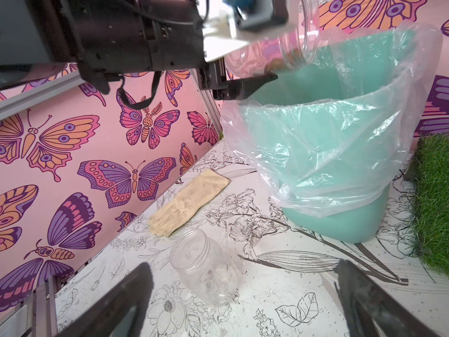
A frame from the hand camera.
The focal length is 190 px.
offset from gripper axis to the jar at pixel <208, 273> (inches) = left: 2, down: 7
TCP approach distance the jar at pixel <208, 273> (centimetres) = 12
